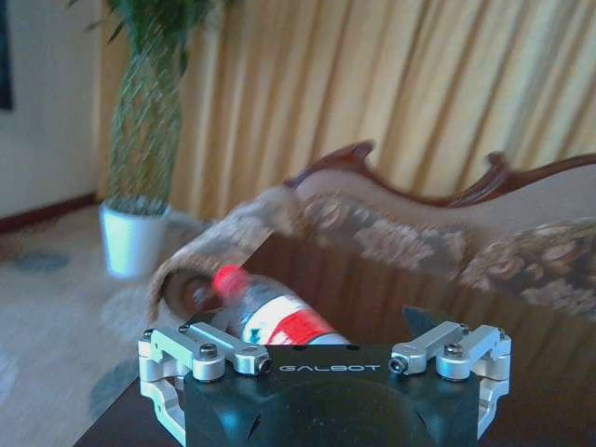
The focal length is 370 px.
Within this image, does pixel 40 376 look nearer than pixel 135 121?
Yes

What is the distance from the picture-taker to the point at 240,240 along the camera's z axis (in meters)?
1.086

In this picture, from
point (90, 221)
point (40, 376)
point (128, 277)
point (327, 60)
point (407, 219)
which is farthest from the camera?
point (90, 221)

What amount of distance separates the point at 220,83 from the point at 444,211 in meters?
1.531

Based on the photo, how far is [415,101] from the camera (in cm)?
209.0

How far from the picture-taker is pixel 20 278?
1.673 m

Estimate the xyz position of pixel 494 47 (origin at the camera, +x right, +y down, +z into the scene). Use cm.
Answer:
(102.8, -95.0, 190.7)

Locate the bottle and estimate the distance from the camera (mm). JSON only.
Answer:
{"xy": [267, 315], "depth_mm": 294}

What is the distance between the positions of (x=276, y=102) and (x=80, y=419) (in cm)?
182.5

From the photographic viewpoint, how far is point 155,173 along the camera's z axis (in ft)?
5.900

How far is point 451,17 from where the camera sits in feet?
6.314

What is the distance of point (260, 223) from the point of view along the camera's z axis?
1262 mm

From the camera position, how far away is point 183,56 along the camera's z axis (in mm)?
1759

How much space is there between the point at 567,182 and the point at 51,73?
2.664 metres

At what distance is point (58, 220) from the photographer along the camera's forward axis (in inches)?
89.46

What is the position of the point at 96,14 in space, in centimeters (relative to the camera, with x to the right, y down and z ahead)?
(-125.1, -131.9, 224.5)

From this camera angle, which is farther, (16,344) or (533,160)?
(533,160)

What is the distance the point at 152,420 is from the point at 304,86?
2148mm
